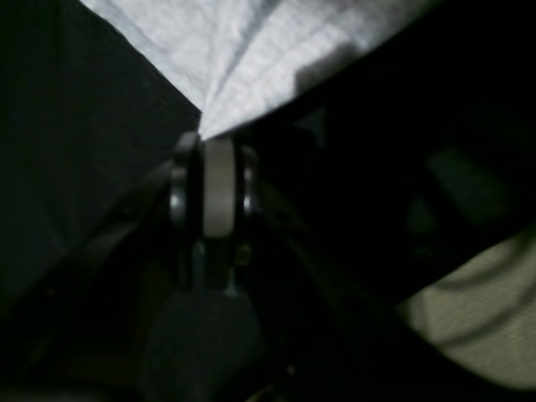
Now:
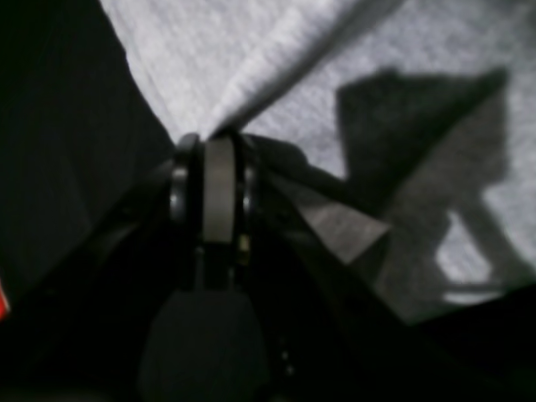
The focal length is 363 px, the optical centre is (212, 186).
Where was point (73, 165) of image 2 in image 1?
[25, 165]
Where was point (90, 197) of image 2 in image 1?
[43, 189]
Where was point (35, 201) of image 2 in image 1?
out of view
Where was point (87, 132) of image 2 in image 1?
[32, 134]
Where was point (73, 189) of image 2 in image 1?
[28, 186]
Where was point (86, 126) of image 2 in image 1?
[30, 130]
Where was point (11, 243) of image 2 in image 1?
out of view
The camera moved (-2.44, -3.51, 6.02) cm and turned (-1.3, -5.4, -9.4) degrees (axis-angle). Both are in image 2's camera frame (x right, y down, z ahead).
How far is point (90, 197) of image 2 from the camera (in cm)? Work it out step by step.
Match in image 1: (43, 189)
Lens distortion: small
With the camera's turn undone = (43, 189) rotated by (1.3, 5.4, 9.4) degrees = (85, 157)
Disparity in y = 157 - 197 = -40 px
Pixels from centre = 157 - 186 = -29 px
Depth = (focal length * move down - pixels from centre * move ahead) / disparity = (363 * (-3.51) - (-29) * 6.02) / (-40) = (-1274.13 - (-174.58)) / (-40) = -1099.55 / (-40) = 27.5 cm
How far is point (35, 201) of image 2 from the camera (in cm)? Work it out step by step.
Match in image 1: out of view, so can't triangulate
Depth ~ 34.6 cm
